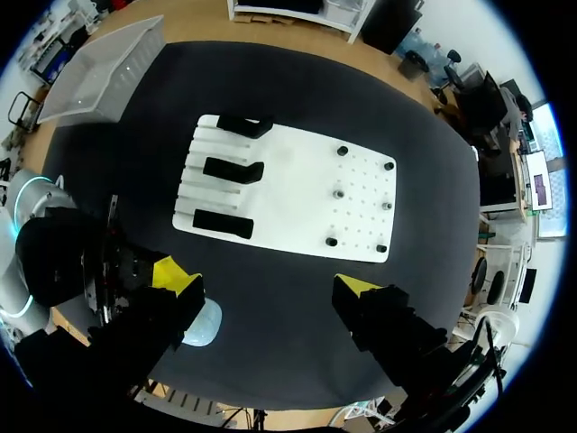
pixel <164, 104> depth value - 9 in
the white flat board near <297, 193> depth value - 9 in
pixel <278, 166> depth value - 9 in
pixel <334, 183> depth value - 9 in
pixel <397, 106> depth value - 10 in
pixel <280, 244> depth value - 9 in
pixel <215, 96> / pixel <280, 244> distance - 9 in
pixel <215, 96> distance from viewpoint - 9 in
